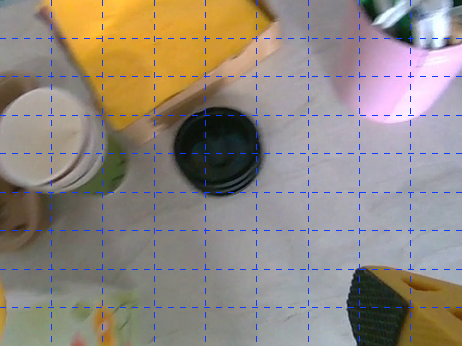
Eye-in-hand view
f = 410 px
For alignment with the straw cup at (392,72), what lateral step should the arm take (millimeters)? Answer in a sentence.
Relative to the jaws, the side-to-side position of the straw cup at (392,72) is 170 mm right.
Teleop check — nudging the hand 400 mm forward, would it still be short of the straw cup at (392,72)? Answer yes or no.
No.
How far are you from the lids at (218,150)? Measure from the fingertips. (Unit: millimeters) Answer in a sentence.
Distance from the claw tips to the lids at (218,150) is estimated at 341 mm.
